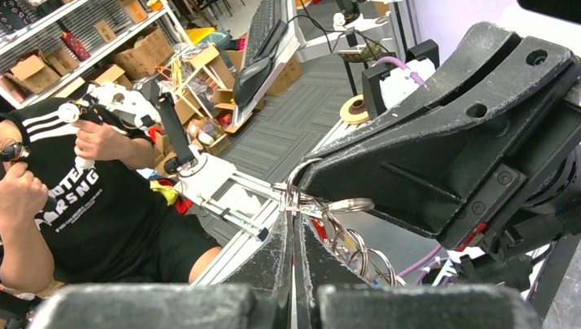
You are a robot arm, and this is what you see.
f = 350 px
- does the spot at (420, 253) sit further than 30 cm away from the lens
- yes
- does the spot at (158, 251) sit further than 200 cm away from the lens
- no
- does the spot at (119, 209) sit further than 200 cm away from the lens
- no
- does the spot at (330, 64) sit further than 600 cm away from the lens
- no
